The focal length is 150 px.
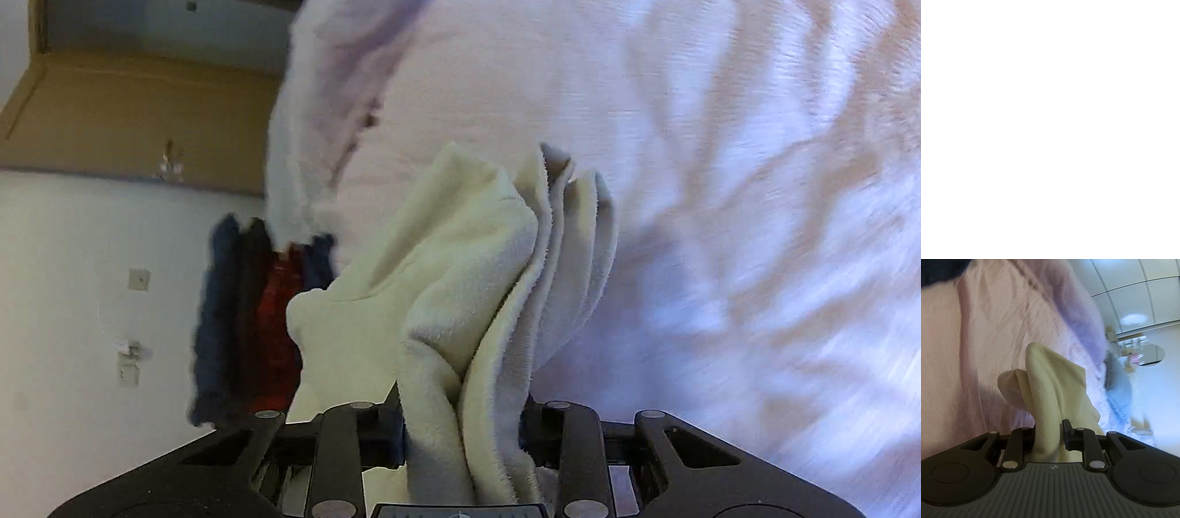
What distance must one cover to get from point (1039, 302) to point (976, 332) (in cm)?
24.3

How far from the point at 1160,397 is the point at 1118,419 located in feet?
3.06

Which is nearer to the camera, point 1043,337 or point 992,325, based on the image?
point 992,325

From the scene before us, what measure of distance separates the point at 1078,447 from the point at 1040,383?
0.06 m

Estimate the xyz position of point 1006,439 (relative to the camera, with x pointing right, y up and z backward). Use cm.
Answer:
(-2.9, -3.3, -9.0)

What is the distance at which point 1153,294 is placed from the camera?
1324mm

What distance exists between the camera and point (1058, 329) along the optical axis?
0.44 m

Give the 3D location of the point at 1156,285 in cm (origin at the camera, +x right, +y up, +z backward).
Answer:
(136.3, 135.2, -119.7)

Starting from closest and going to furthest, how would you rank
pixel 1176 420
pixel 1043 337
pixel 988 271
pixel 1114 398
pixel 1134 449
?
pixel 1134 449 → pixel 988 271 → pixel 1043 337 → pixel 1114 398 → pixel 1176 420

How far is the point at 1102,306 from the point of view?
1689 millimetres

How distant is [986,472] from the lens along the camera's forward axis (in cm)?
5.3

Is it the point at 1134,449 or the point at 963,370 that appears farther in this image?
the point at 963,370

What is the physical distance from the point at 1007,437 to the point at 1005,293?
0.30m

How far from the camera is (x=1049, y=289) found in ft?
1.27

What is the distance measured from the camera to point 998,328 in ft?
0.80

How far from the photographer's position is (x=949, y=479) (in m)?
0.04

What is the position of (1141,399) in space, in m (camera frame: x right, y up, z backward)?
(1.045, -0.130, -1.494)

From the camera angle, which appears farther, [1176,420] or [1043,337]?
[1176,420]

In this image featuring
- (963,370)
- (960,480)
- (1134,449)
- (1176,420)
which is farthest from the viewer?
(1176,420)

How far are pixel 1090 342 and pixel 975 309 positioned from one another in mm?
527

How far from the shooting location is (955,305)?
165mm

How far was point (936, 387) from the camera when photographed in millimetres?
139

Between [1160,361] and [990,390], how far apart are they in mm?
2101
